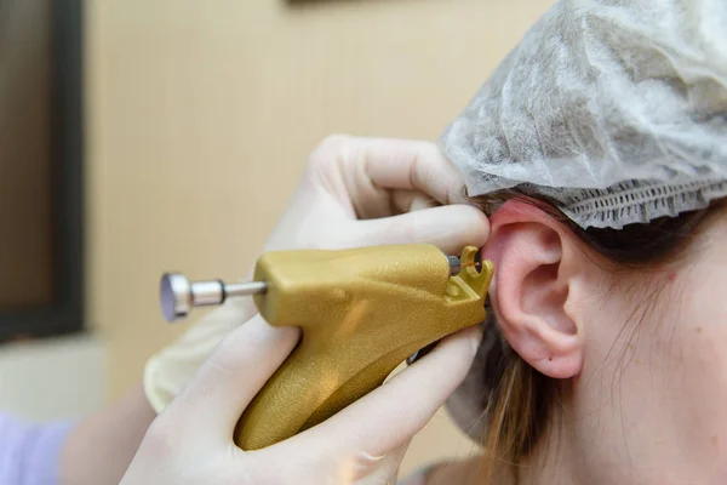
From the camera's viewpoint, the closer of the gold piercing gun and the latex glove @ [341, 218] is the gold piercing gun.
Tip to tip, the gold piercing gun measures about 121 millimetres.
